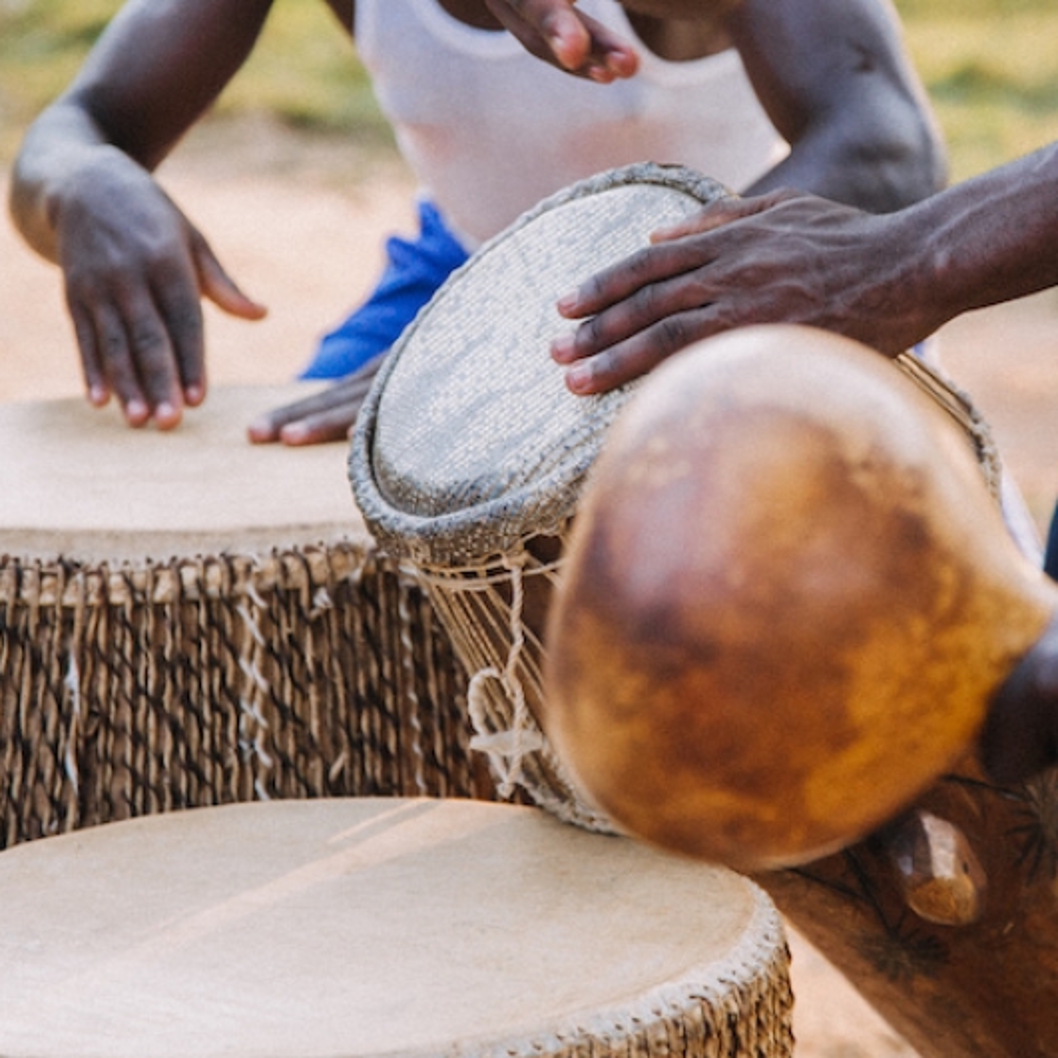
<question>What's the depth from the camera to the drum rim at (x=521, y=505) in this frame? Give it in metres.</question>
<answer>~1.624 m.</answer>
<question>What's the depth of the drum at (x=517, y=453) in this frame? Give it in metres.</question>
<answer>~1.662 m.</answer>
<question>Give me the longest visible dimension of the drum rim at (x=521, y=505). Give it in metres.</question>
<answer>~0.258 m.</answer>
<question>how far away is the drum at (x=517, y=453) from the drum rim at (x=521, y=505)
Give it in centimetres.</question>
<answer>~4.9 cm.</answer>
